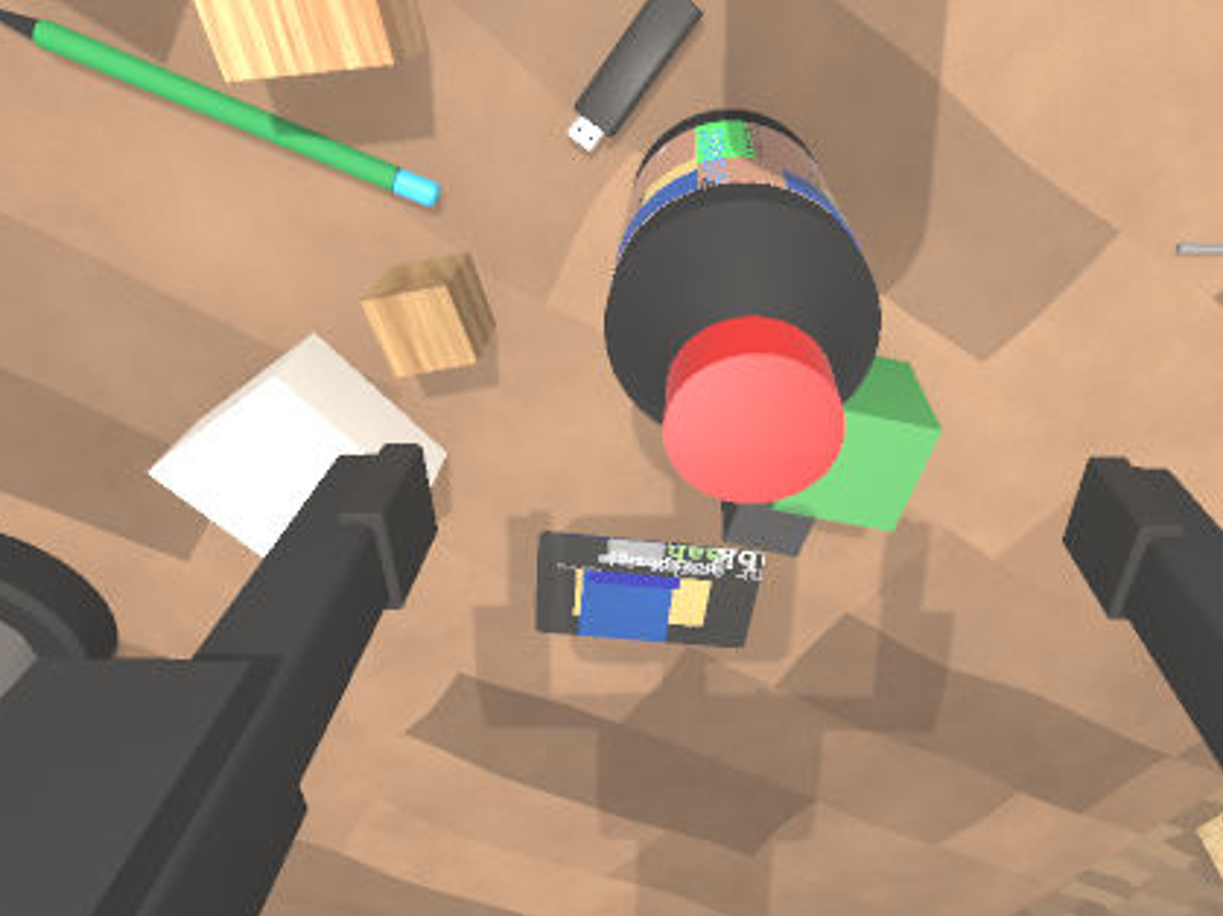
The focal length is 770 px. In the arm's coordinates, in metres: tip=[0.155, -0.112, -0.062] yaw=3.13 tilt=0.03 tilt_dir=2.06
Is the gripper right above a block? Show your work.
Block: pixel (874, 453)
Spot straight below the gripper: (753, 489)
Offset right in the image ≈ 0.043 m
Offset up in the image ≈ -0.047 m, ignoring height (the point only appears above the landing spot because of the viewpoint)
Image right, in the arm's axes = (cos(yaw), sin(yaw)) = (cos(3.13), sin(3.13)) = (-1.000, 0.012)
Image up, in the arm's axes = (-sin(yaw), cos(yaw)) = (-0.012, -1.000)
Move = offset right × image right + offset up × image up = 0.043 × (-1.000, 0.012) + (-0.047) × (-0.012, -1.000) = (-0.042, 0.048) m
Goal = tip + move = (0.155, -0.112) + (-0.042, 0.048) = (0.113, -0.064) m
Distance to move = √((-0.042)² + 0.048²) = 0.064 m
Lined up (within 0.02 m)? 0.064 ≥ 0.02, so no
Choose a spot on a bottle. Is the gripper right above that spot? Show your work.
Bottle: pixel (739, 307)
Spot straight below the gripper: (753, 489)
Offset right in the image ≈ -0.002 m
Offset up in the image ≈ 0.028 m
Image right, in the arm's axes = (cos(yaw), sin(yaw)) = (cos(3.13), sin(3.13)) = (-1.000, 0.012)
Image up, in the arm's axes = (-sin(yaw), cos(yaw)) = (-0.012, -1.000)
Move = offset right × image right + offset up × image up = -0.002 × (-1.000, 0.012) + 0.028 × (-0.012, -1.000) = (0.002, -0.028) m
Goal = tip + move = (0.155, -0.112) + (0.002, -0.028) = (0.157, -0.140) m
Distance to move = √(0.002² + (-0.028)²) = 0.028 m
Lined up (within 0.02 m)? 0.028 ≥ 0.02, so no
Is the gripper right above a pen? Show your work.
Pen: pixel (217, 106)
Spot straight below the gripper: (753, 489)
Offset right in the image ≈ -0.135 m
Offset up in the image ≈ 0.040 m
Image right, in the arm's axes = (cos(yaw), sin(yaw)) = (cos(3.13), sin(3.13)) = (-1.000, 0.012)
Image up, in the arm's axes = (-sin(yaw), cos(yaw)) = (-0.012, -1.000)
Move = offset right × image right + offset up × image up = -0.135 × (-1.000, 0.012) + 0.040 × (-0.012, -1.000) = (0.135, -0.042) m
Goal = tip + move = (0.155, -0.112) + (0.135, -0.042) = (0.290, -0.154) m
Distance to move = √(0.135² + (-0.042)²) = 0.141 m
Lined up (within 0.02 m)? 0.141 ≥ 0.02, so no
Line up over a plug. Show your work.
Plug: pixel (634, 65)
Spot straight below the gripper: (753, 489)
Offset right in the image ≈ -0.026 m
Offset up in the image ≈ 0.052 m
Image right, in the arm's axes = (cos(yaw), sin(yaw)) = (cos(3.13), sin(3.13)) = (-1.000, 0.012)
Image up, in the arm's axes = (-sin(yaw), cos(yaw)) = (-0.012, -1.000)
Move = offset right × image right + offset up × image up = -0.026 × (-1.000, 0.012) + 0.052 × (-0.012, -1.000) = (0.025, -0.052) m
Goal = tip + move = (0.155, -0.112) + (0.025, -0.052) = (0.180, -0.164) m
Distance to move = √(0.025² + (-0.052)²) = 0.058 m
Lined up before moving (within 0.02 m)? 0.058 ≥ 0.02, so no
